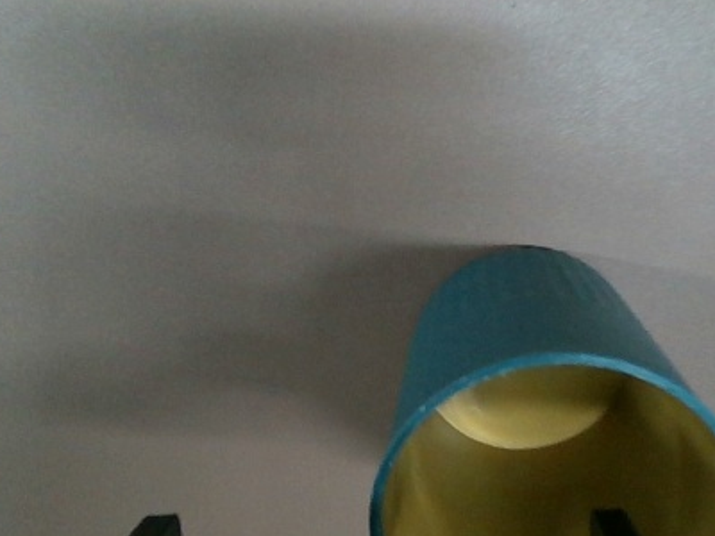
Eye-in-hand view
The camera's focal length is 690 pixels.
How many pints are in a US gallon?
8 pints
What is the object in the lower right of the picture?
A cup
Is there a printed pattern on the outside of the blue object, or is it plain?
It's plain
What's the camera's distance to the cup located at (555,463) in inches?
about 8.8 inches
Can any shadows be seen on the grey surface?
Yes, to the left
